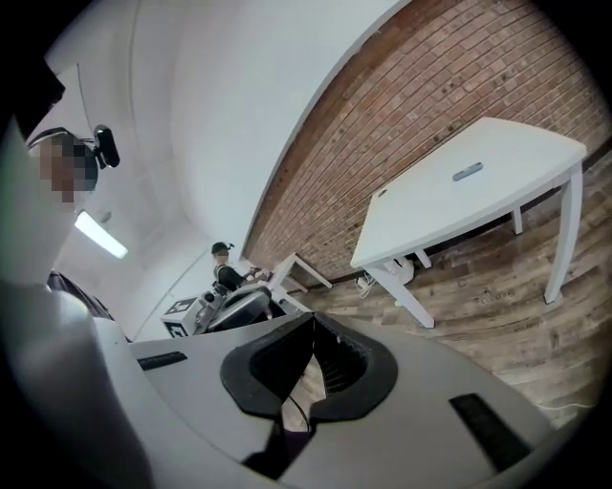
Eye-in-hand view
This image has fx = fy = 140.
Has the spot at pixel [213, 201] got more than 390 cm of space between it and the camera? nope
What's the z-distance of the spot at pixel [366, 148] from the camera? Roughly is fine. approx. 77 cm
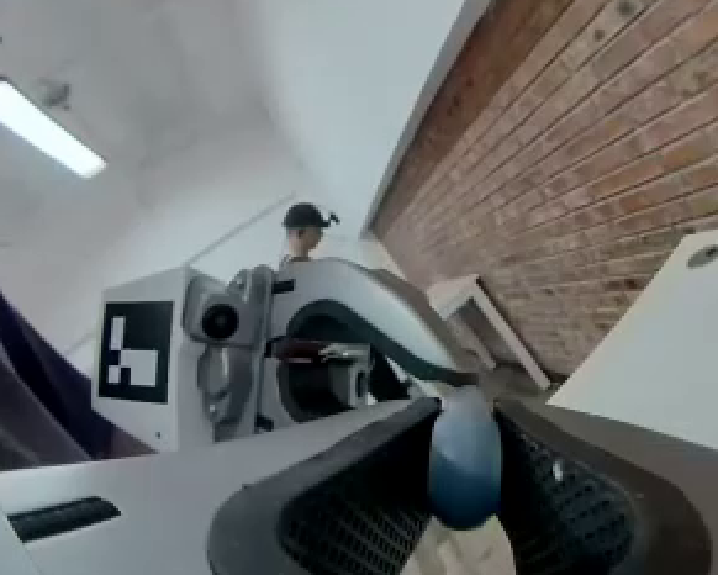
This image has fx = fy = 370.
Has the spot at pixel [694, 425] got more than 50 cm of space between it and the camera? nope
What's the z-distance of the spot at pixel [585, 467] from the camera? Roughly is fine. approx. 6 cm
